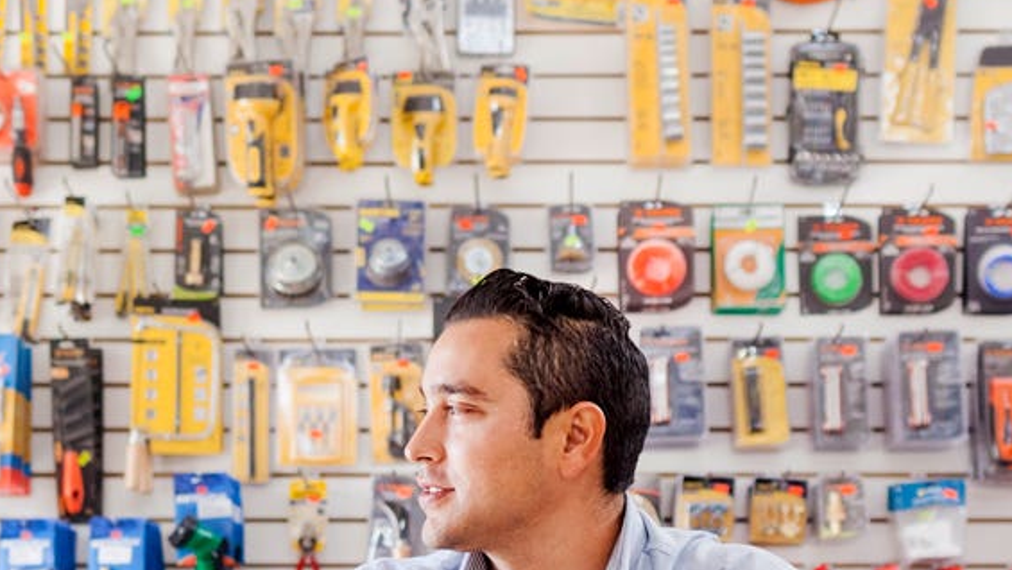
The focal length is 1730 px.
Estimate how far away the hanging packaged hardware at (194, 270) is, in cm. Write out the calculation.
Edges: (202, 208), (196, 309)
True size ~ 23.2 cm
Size in pixels = sqrt((202 - 196)**2 + (309 - 208)**2) = 101 px
Distance = focal length * true size / size in pixels = 1730 * 23.2 / 101 = 397.4 cm
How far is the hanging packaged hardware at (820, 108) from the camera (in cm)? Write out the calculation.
Edges: (823, 32), (825, 186)
True size ~ 35.5 cm
Size in pixels = sqrt((825 - 823)**2 + (186 - 32)**2) = 154 px
Distance = focal length * true size / size in pixels = 1730 * 35.5 / 154 = 398.8 cm
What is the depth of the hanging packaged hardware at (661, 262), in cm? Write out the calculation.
Edges: (656, 200), (656, 311)
True size ~ 25.3 cm
Size in pixels = 311 - 200 = 111 px
Distance = focal length * true size / size in pixels = 1730 * 25.3 / 111 = 394.3 cm
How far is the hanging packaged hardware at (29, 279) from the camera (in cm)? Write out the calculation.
Edges: (31, 218), (23, 339)
True size ~ 27.7 cm
Size in pixels = sqrt((31 - 23)**2 + (339 - 218)**2) = 121 px
Distance = focal length * true size / size in pixels = 1730 * 27.7 / 121 = 396.0 cm
